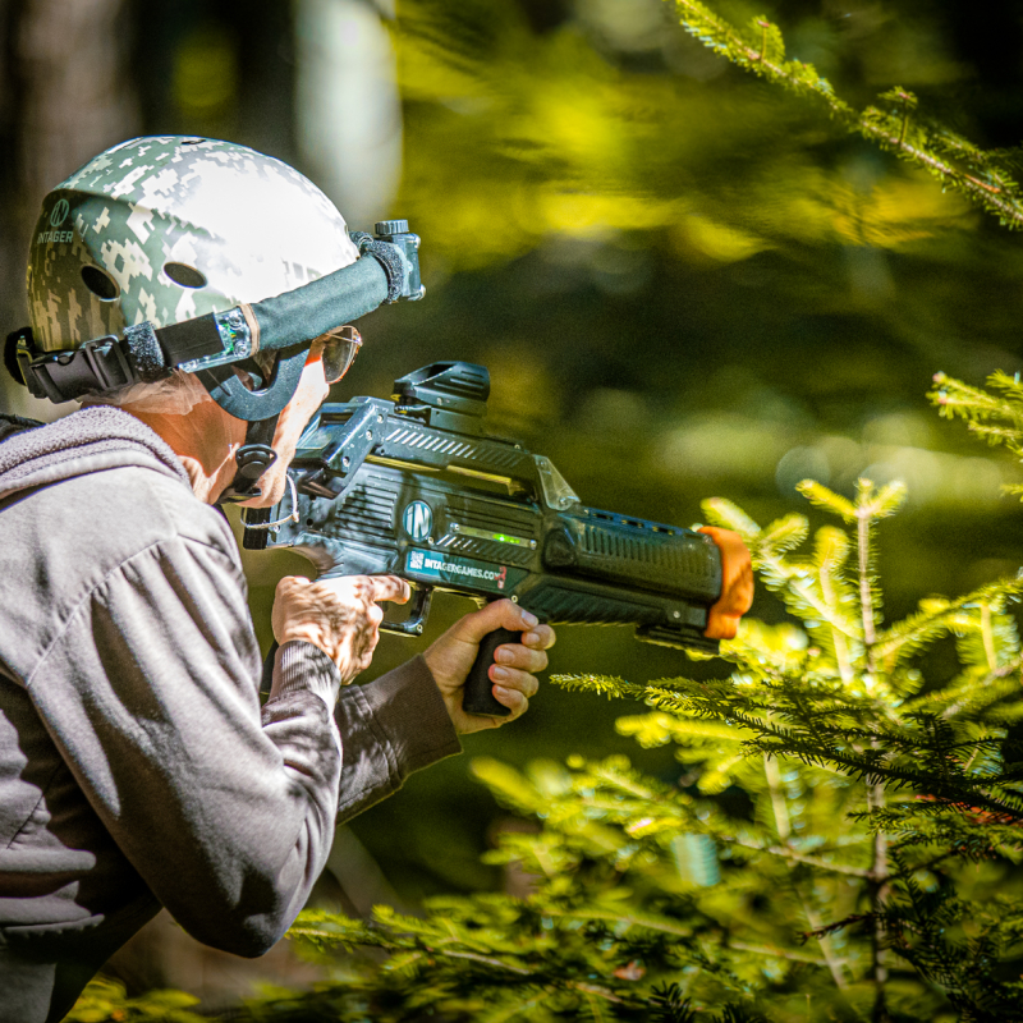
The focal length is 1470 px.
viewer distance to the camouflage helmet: 124 centimeters.
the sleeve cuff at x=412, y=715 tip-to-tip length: 10 centimeters.
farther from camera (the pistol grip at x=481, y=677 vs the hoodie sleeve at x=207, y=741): The pistol grip.
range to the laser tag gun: 146 centimeters.
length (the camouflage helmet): 26 centimeters.
